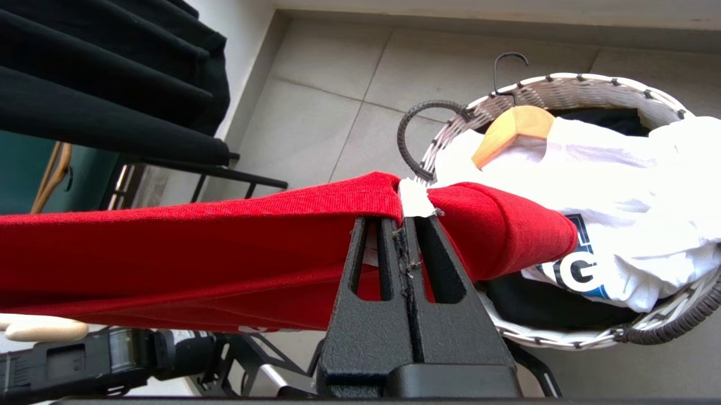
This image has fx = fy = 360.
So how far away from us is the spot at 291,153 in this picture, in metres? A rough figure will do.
Roughly 1.35 meters.
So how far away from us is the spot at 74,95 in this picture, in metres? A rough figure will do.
Roughly 0.47 meters.
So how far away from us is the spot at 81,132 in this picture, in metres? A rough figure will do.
Roughly 0.48 meters.
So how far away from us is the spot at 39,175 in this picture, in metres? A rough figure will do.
Roughly 1.05 meters.
